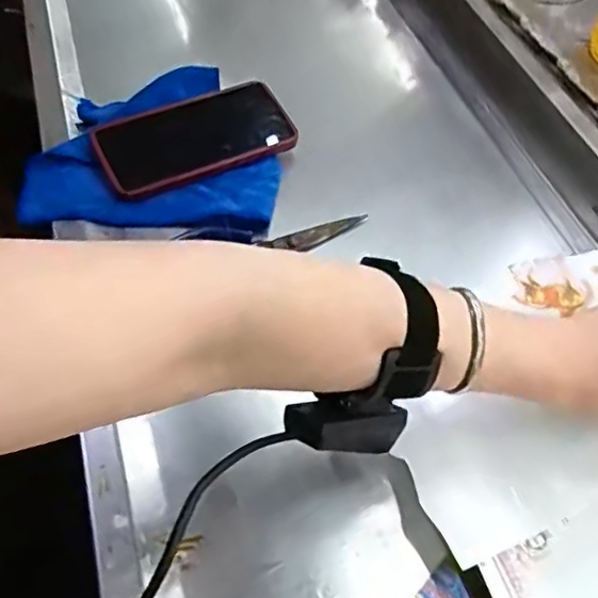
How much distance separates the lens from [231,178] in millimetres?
549

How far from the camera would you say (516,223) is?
602mm

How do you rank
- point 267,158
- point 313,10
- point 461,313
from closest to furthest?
1. point 461,313
2. point 267,158
3. point 313,10

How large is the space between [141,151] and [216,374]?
332 millimetres

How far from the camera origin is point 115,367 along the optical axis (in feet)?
0.727

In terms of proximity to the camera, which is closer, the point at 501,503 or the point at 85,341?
the point at 85,341

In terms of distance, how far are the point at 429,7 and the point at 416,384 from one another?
0.616 meters

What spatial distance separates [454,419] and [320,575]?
127mm

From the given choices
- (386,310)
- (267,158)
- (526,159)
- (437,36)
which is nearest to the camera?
(386,310)

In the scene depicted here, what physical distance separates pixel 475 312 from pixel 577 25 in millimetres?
546

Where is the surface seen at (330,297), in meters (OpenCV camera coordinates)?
(0.014, 0.000, 0.275)

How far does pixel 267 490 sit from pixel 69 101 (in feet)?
1.313

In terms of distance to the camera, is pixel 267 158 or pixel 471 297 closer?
pixel 471 297

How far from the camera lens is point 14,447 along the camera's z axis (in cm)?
22.8

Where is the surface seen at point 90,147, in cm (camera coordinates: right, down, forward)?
(-17.8, -12.9, 54.5)

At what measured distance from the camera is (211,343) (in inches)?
10.06

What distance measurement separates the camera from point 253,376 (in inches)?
11.59

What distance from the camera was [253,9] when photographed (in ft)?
3.447

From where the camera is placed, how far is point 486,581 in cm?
35.6

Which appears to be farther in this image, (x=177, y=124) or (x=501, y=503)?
(x=177, y=124)

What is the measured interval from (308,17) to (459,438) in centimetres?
83.1

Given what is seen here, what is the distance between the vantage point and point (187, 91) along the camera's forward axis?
581 mm

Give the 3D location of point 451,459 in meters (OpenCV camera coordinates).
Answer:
(0.095, 0.100, 0.397)
